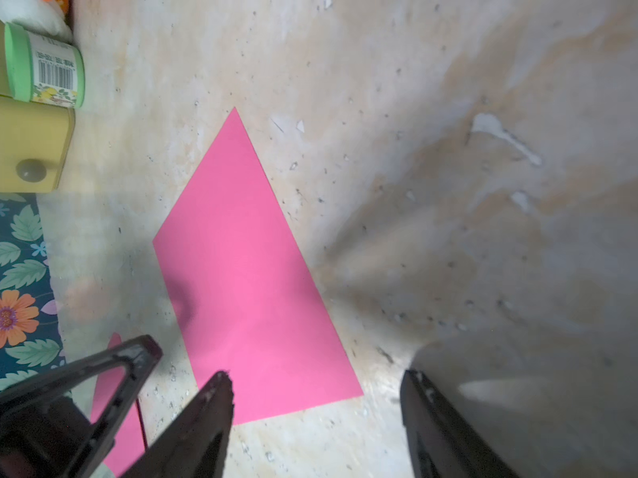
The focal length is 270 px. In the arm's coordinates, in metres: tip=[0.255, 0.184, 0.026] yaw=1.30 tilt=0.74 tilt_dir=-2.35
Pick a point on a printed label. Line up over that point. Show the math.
Printed label: at (55, 72)
Where the gripper would land: (346, 355)
Error right in the image ≈ -0.340 m
Error up in the image ≈ 0.182 m
Image right, in the arm's axes = (cos(yaw), sin(yaw)) = (cos(1.30), sin(1.30)) = (0.267, 0.964)
Image up, in the arm's axes = (-sin(yaw), cos(yaw)) = (-0.964, 0.267)
Move = error right × image right + error up × image up = -0.340 × (0.267, 0.964) + 0.182 × (-0.964, 0.267) = (-0.266, -0.279) m
Goal = tip + move = (0.255, 0.184) + (-0.266, -0.279) = (-0.011, -0.095) m
Length of the move = √((-0.266)² + (-0.279)²) = 0.385 m
Already lined up (within 0.02 m)? 0.385 ≥ 0.02, so no
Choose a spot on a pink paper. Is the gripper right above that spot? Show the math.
Pink paper: at (254, 319)
Where the gripper would land: (346, 355)
Error right in the image ≈ -0.059 m
Error up in the image ≈ -0.002 m
Image right, in the arm's axes = (cos(yaw), sin(yaw)) = (cos(1.30), sin(1.30)) = (0.267, 0.964)
Image up, in the arm's axes = (-sin(yaw), cos(yaw)) = (-0.964, 0.267)
Move = error right × image right + error up × image up = -0.059 × (0.267, 0.964) + (-0.002) × (-0.964, 0.267) = (-0.014, -0.057) m
Goal = tip + move = (0.255, 0.184) + (-0.014, -0.057) = (0.241, 0.127) m
Length of the move = √((-0.014)² + (-0.057)²) = 0.059 m
Lined up (within 0.02 m)? 0.059 ≥ 0.02, so no
